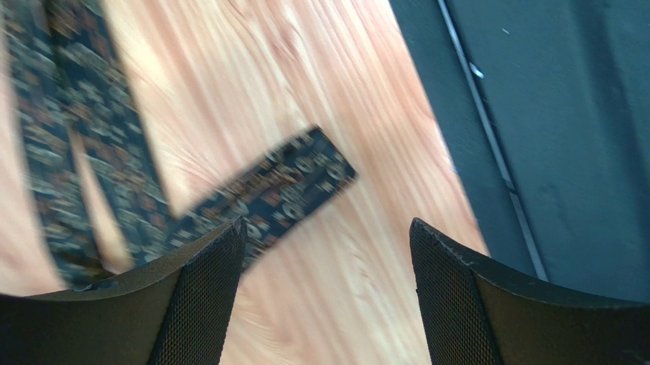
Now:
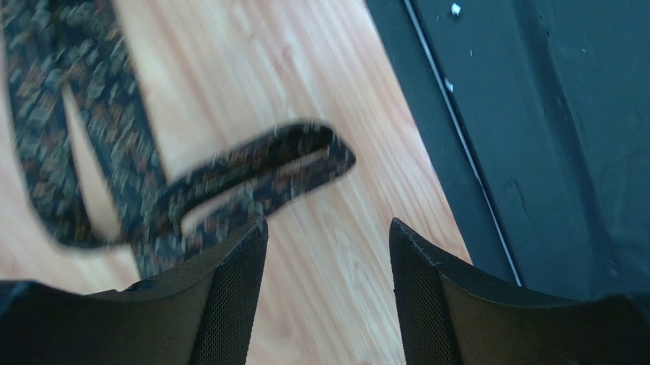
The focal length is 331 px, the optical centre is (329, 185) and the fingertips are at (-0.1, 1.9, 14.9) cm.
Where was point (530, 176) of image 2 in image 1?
[572, 179]
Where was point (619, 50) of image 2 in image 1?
out of view
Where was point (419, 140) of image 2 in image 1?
[438, 136]
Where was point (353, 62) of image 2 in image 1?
[363, 44]
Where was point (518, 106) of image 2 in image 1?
[562, 95]
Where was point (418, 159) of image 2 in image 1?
[436, 158]
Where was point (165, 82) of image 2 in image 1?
[166, 87]
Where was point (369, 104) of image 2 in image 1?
[382, 95]
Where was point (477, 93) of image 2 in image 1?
[510, 80]
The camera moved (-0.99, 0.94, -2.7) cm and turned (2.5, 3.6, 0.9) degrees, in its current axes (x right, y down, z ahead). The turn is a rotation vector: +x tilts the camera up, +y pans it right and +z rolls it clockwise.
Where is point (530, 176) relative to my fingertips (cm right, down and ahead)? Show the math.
Match in image 1: (572, 179)
Lens distortion: small
Without the rotation = (572, 179) rotated by (-2.5, -3.6, -0.9) degrees = (541, 190)
Parallax in y = 190 - 176 = 14 px
Pixels from centre = 190 - 185 = 5 px
Depth = (focal length × move down - pixels from centre × move ahead) / parallax = (331 × 0.94 - 5 × (-2.7)) / 14 = (311.14 - (-13.5)) / 14 = 324.64 / 14 = 23.2 cm
Right of the camera ≈ 14.3 cm
Down from the camera ≈ -0.6 cm
From the fingertips = (right, down, depth) - fingertips = (14.3, -0.6, 23.2) - (-0.1, 1.9, 14.9) = (14.4, -2.5, 8.3) cm
Between the fingers? no
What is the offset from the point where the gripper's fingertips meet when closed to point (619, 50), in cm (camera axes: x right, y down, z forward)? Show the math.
Match in image 1: out of view, so can't triangulate
Depth by eye ≈ 19.5 cm
Right of the camera ≈ 17.3 cm
Down from the camera ≈ -8.1 cm
From the fingertips = (right, down, depth) - fingertips = (17.3, -8.1, 19.5) - (-0.1, 1.9, 14.9) = (17.4, -10.0, 4.6) cm
Between the fingers? no
